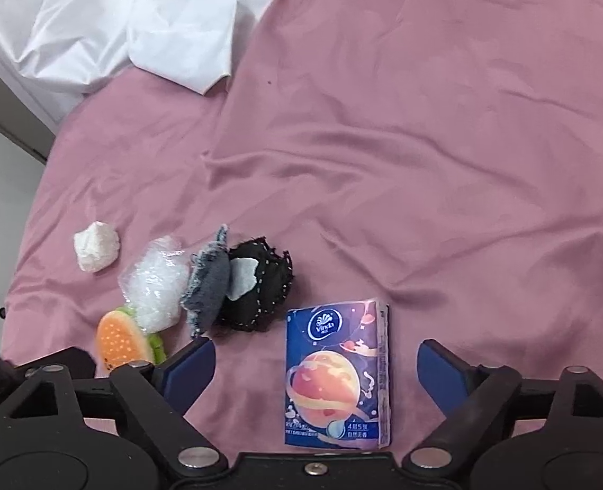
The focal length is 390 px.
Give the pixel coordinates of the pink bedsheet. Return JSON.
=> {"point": [463, 138]}
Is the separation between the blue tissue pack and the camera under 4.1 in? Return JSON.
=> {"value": false}
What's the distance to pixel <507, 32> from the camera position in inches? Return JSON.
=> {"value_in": 9.6}
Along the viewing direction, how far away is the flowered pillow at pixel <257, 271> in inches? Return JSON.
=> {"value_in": null}
